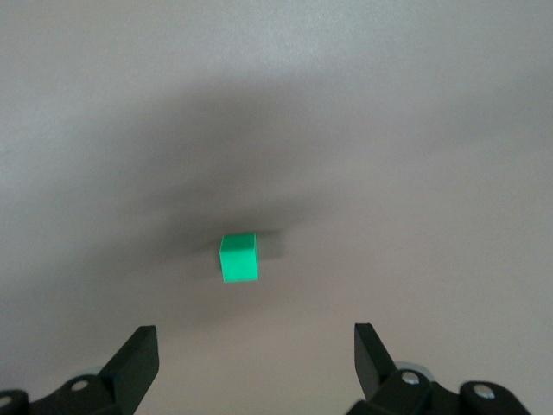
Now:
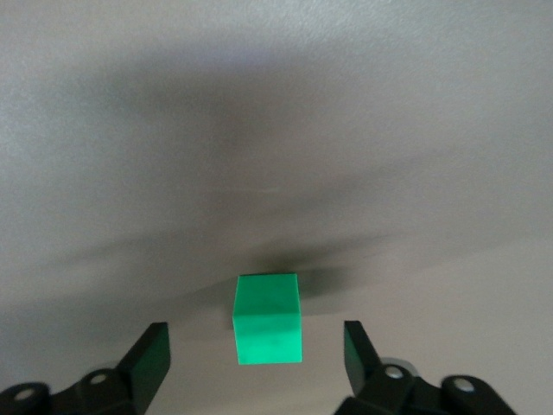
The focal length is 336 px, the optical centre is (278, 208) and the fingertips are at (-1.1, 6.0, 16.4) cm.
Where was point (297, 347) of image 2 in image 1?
[255, 267]
